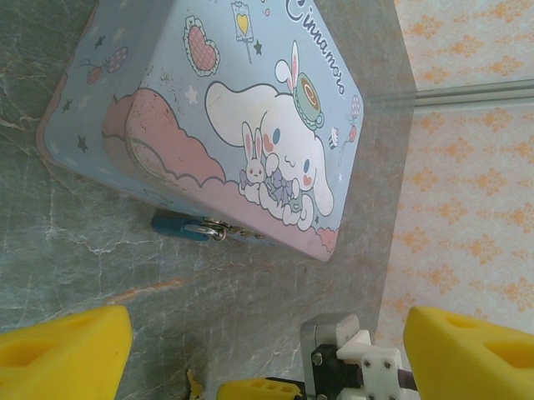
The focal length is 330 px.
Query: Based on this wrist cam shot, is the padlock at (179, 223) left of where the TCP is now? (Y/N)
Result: Y.
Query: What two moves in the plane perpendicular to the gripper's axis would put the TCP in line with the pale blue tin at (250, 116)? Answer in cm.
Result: Left by 0.8 cm, up by 4.3 cm.
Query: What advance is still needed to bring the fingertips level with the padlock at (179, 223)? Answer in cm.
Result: 8.8 cm.
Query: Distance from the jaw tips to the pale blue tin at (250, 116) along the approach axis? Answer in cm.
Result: 7.5 cm.
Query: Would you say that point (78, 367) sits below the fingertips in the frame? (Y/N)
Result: Y.
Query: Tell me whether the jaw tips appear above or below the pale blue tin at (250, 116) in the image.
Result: Below.
